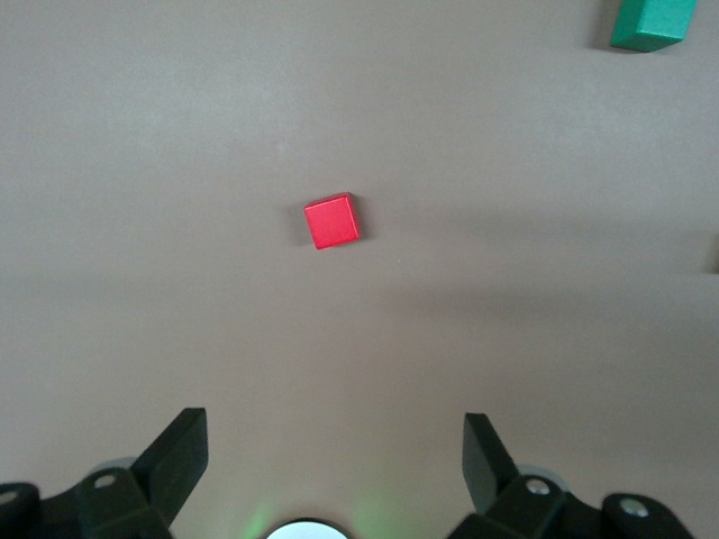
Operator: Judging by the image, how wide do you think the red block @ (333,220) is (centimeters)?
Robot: 5.1 cm.
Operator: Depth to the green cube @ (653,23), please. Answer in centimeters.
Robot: 42.4 cm.
